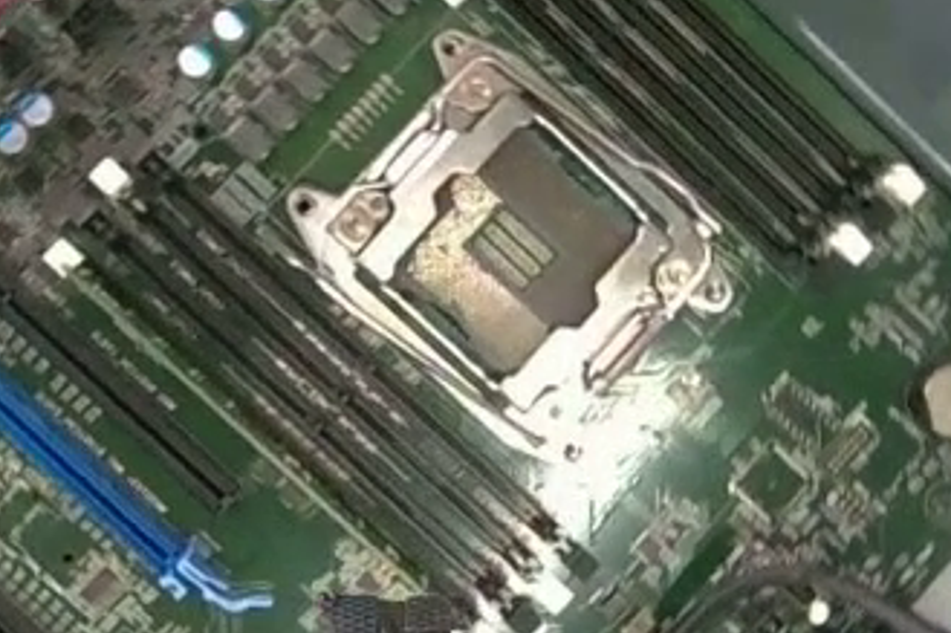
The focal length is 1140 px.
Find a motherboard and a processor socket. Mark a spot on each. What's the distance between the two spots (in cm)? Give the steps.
Motherboard: at (371, 226), depth ~ 28.9 cm
Processor socket: at (504, 241), depth ~ 29.4 cm
Offset in the image plane ~ 3.5 cm
Depth offset = 29.4 - 28.9 = 0.5 cm
Distance = sqrt(offset in the image plane**2 + depth offset**2) = sqrt(3.5**2 + 0.5**2) = 3.5 cm
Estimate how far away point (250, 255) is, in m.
0.287
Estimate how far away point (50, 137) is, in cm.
29.0
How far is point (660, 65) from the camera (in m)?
0.298
